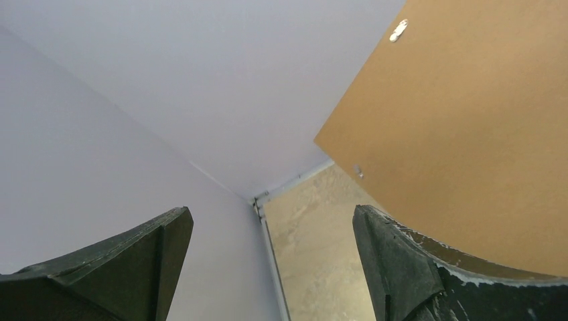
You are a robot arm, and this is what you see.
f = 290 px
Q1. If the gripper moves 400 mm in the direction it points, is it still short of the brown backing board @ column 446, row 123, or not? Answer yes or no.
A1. No.

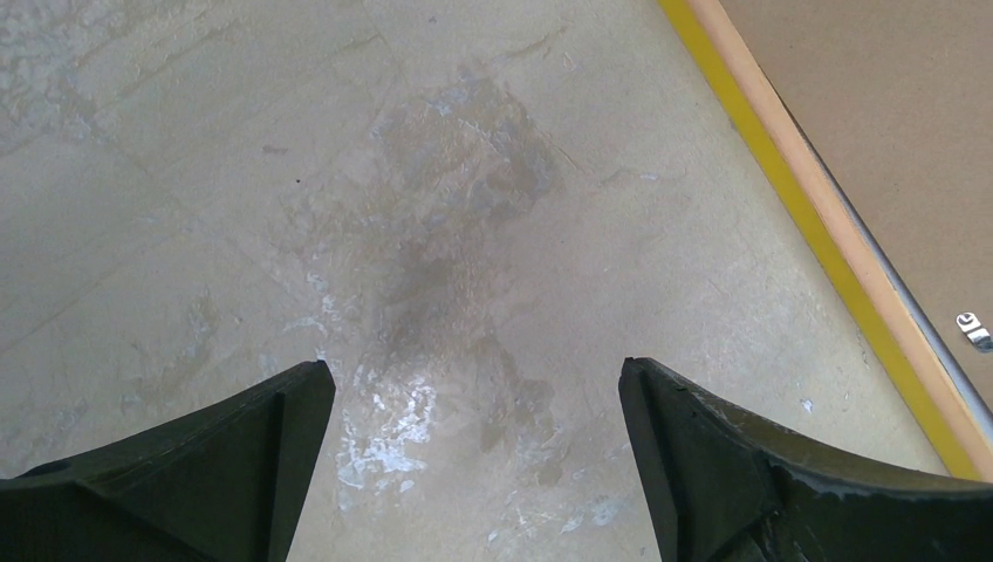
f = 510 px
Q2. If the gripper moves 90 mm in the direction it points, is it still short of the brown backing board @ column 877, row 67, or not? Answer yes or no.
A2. Yes.

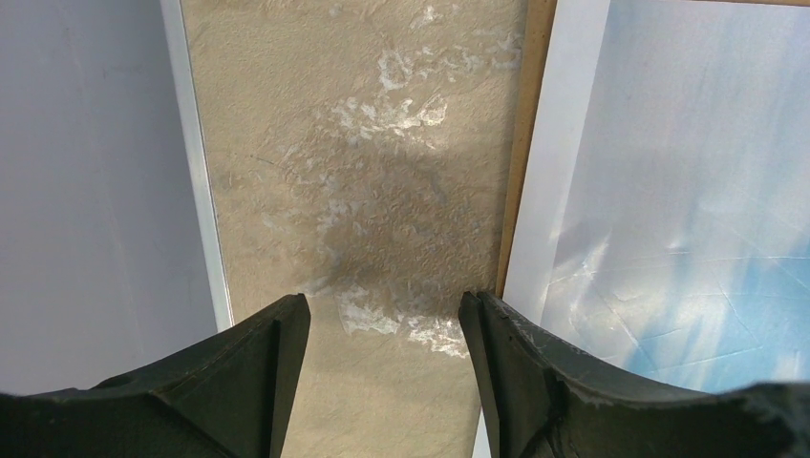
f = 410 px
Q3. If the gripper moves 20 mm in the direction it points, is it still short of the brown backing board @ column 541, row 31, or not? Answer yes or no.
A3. Yes.

